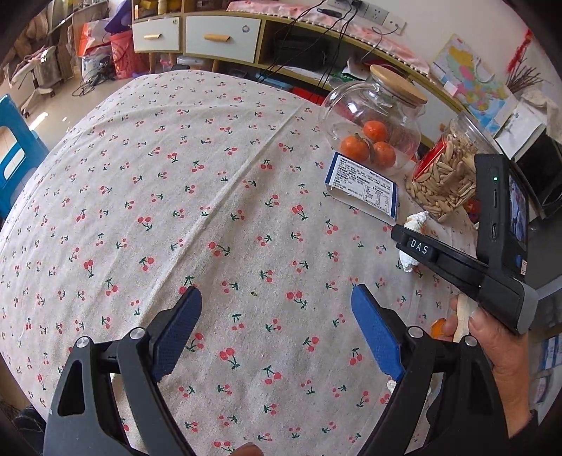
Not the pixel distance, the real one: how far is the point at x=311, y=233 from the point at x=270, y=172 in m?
0.082
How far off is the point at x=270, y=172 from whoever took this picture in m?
0.233
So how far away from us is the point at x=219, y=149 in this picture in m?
0.232
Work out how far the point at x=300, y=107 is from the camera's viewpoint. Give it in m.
0.303
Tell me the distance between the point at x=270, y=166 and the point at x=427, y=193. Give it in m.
0.221
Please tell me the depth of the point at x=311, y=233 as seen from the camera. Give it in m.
0.211
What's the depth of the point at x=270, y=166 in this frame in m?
0.236
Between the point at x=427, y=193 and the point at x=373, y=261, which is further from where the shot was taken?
point at x=427, y=193
